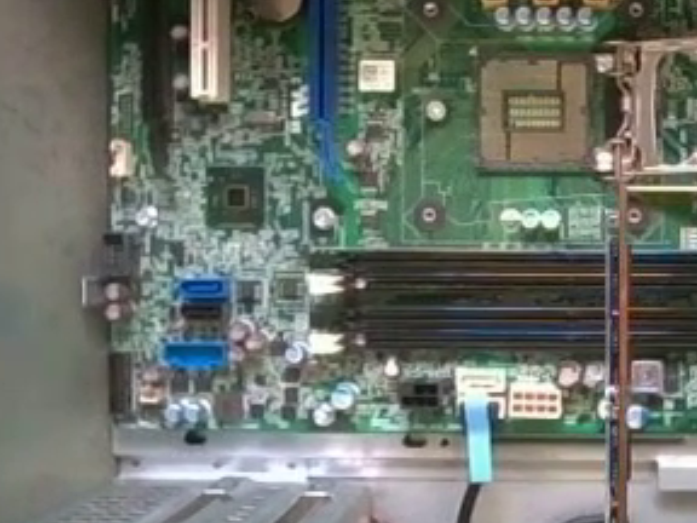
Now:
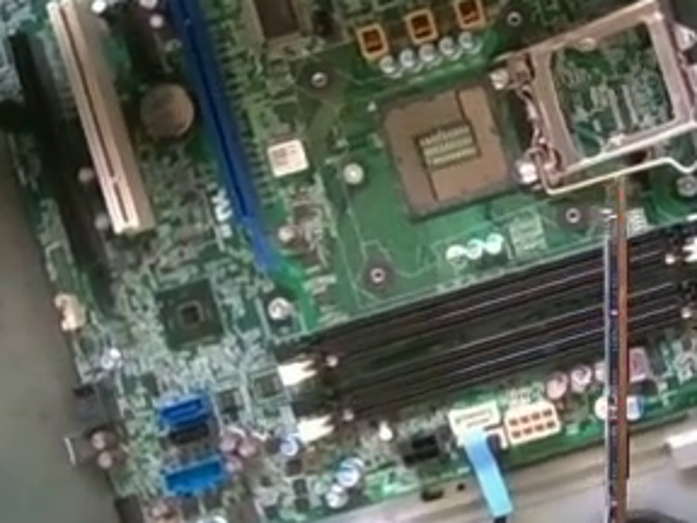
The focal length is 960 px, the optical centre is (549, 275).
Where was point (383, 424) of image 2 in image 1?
[391, 360]
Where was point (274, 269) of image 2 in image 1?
[331, 179]
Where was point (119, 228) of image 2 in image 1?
[195, 93]
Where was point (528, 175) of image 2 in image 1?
[603, 164]
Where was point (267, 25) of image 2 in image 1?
out of view
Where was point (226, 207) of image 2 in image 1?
[303, 104]
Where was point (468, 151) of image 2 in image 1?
[552, 122]
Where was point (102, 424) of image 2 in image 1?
[121, 277]
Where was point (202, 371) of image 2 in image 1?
[231, 255]
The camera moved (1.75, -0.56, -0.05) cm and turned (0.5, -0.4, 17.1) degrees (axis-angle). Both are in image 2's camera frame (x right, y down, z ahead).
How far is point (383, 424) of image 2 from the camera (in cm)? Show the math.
In image 1: (391, 360)
Lens distortion: small
With the camera's turn undone = (391, 360) rotated by (-0.5, 0.4, -17.1) degrees = (431, 410)
Parallax in x = 431 − 383 = 48 px
Pixels from centre = 431 − 549 = -118 px
Depth = (focal length × move right − pixels from centre × move ahead) ÷ parallax = (960 × 1.75 − (-118) × (-0.05)) ÷ 48 = (1680 − 5.9) ÷ 48 = 1674.1 ÷ 48 = 34.9 cm
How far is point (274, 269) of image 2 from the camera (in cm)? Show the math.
In image 1: (331, 179)
Lens distortion: small
With the camera's turn undone = (331, 179) rotated by (-0.5, 0.4, -17.1) degrees = (321, 255)
Parallax in x = 321 − 274 = 47 px
Pixels from centre = 321 − 549 = -228 px
Depth = (focal length × move right − pixels from centre × move ahead) ÷ parallax = (960 × 1.75 − (-228) × (-0.05)) ÷ 47 = (1680 − 11.4) ÷ 47 = 1668.6 ÷ 47 = 35.5 cm
